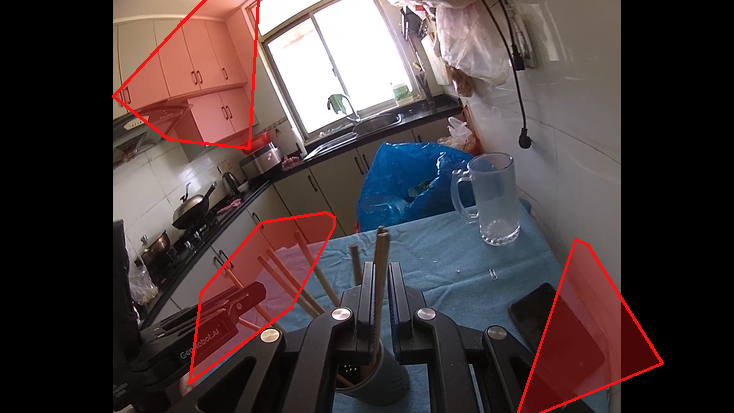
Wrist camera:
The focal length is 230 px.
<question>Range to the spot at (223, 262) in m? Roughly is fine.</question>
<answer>1.07m</answer>
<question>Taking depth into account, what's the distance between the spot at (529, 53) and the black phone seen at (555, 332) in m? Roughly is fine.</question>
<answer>0.49m</answer>
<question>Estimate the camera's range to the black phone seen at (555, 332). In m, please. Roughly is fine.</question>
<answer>0.18m</answer>
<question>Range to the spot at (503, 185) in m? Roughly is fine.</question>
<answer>0.31m</answer>
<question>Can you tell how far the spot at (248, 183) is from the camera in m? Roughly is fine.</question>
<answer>1.72m</answer>
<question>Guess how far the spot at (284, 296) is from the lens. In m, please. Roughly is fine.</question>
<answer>0.48m</answer>
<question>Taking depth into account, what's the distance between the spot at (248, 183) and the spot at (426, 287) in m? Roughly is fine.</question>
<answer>1.76m</answer>
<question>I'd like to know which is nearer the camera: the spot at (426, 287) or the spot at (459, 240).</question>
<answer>The spot at (426, 287)</answer>
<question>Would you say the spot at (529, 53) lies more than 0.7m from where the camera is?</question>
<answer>Nope</answer>
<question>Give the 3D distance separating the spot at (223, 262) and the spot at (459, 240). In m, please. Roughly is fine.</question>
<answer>1.20m</answer>
